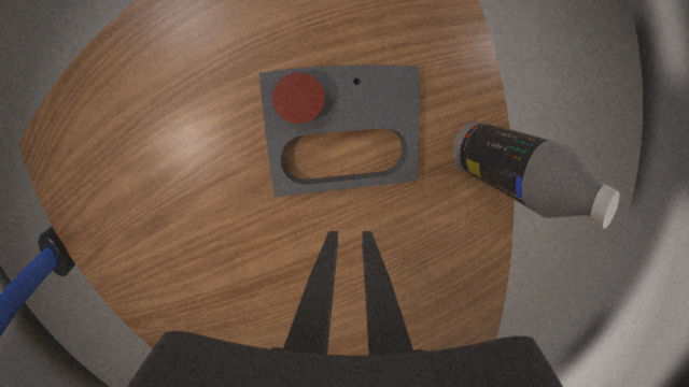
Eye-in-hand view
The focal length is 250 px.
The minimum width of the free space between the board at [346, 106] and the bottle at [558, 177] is 56 millimeters.
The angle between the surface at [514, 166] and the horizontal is 90°.
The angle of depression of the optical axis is 66°.
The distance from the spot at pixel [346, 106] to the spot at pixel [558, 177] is 193 millimeters.
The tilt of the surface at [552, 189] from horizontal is 62°.
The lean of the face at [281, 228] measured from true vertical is 90°.
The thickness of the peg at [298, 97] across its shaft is 44 millimeters.
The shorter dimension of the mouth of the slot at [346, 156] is 50 millimeters.
